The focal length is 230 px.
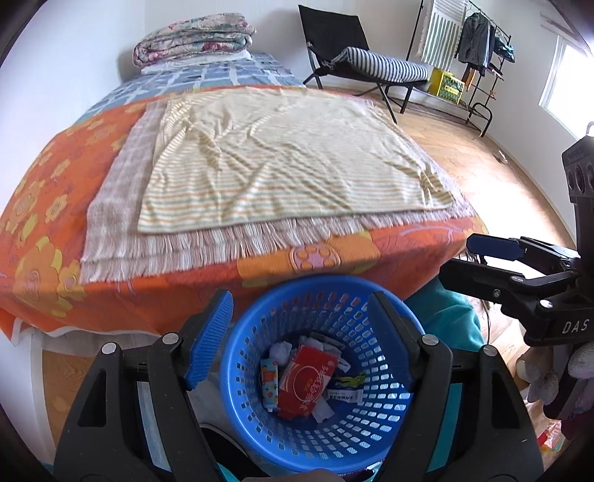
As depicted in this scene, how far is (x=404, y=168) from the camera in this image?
371mm

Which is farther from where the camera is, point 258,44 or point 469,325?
point 258,44

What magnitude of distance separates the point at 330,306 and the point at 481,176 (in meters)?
1.579

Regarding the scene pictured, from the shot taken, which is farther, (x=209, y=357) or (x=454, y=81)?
(x=454, y=81)

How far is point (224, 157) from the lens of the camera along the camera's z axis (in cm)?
31.0

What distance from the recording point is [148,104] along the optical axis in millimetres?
437

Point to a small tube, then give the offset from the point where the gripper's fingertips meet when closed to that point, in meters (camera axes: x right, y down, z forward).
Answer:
(269, 384), offset (-0.052, 0.241, 0.222)

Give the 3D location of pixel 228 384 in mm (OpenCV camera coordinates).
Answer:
(-72, 154, 190)

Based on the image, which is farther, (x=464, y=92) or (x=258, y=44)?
(x=464, y=92)

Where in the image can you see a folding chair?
(335, 32)

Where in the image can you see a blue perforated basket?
(386,438)

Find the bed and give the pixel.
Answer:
(56,223)

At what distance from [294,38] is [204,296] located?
78.13 inches

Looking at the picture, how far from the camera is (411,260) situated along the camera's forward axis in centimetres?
29.1

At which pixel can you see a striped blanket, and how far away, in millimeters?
(282, 167), 315 millimeters

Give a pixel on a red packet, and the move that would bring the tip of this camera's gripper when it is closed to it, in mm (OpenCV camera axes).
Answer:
[306,382], offset (16, 235, 223)

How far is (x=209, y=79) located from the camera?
72.1 centimetres

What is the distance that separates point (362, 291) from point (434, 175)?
267mm

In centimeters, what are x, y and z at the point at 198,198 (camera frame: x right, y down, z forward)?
(-12.3, -4.4, 26.0)

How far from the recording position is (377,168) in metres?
0.356

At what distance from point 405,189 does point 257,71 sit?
88.3cm

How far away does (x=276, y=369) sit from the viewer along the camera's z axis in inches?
14.57

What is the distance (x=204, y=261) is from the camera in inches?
8.58
